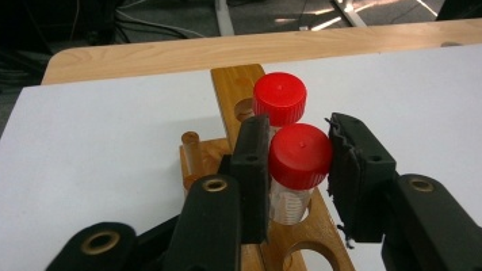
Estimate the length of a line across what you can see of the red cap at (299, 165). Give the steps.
True span ≈ 1.9 cm
Opposite edges: (299, 123), (299, 189)
Apparent span = 189 − 123 = 66 px
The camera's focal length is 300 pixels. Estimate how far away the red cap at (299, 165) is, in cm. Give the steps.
Distance from the camera = focal length × true span ÷ apparent span = 300 × 1.9 ÷ 66 = 8.6 cm
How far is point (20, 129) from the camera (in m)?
0.25
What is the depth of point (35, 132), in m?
0.25
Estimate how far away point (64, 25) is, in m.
1.18
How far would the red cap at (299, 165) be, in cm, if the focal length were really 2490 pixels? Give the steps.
Distance from the camera = focal length × true span ÷ apparent span = 2490 × 1.9 ÷ 66 = 71.7 cm
